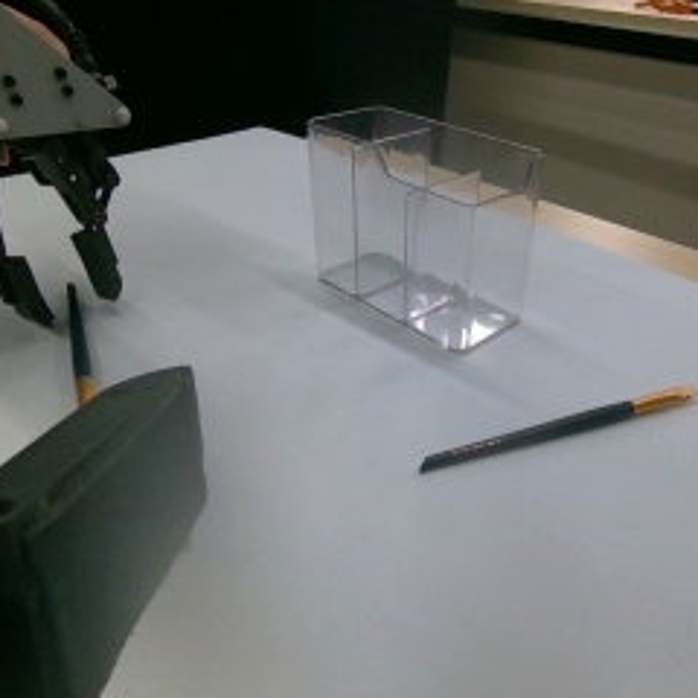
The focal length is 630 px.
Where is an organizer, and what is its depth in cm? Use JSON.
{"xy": [431, 231], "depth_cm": 31.6}
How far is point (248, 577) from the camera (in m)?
0.219
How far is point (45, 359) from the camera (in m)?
0.322
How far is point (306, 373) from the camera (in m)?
0.323
